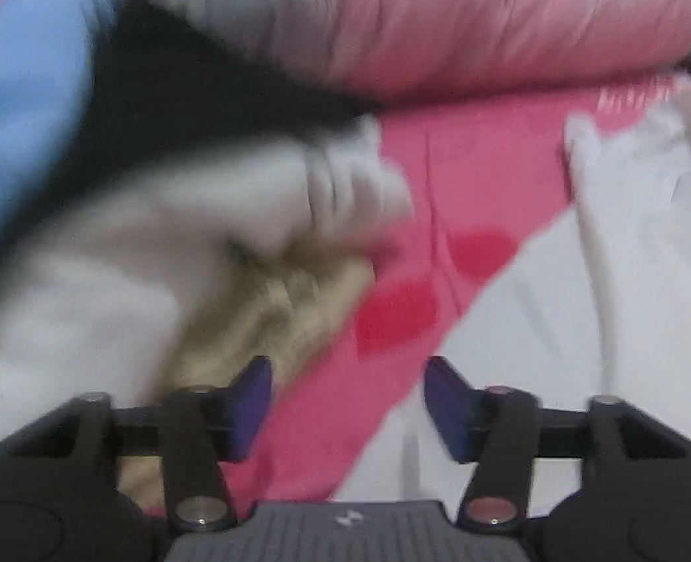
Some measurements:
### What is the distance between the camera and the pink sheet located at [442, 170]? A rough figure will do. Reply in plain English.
The distance between the lens and the pink sheet located at [442, 170] is 0.34 m.

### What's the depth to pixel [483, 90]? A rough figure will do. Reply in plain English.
Pixel [483, 90] is at a depth of 0.43 m.

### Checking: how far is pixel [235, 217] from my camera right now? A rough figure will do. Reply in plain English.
From the viewpoint of this photo, pixel [235, 217] is 0.20 m away.

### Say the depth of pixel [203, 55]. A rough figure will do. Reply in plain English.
The distance from the camera to pixel [203, 55] comes out to 0.24 m.

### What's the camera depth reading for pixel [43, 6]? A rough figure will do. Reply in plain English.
Pixel [43, 6] sits 0.19 m from the camera.

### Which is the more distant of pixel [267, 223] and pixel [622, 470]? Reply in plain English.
As for pixel [267, 223] and pixel [622, 470], the farther away is pixel [267, 223].

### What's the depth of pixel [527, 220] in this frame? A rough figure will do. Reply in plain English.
Pixel [527, 220] has a depth from the camera of 0.30 m.

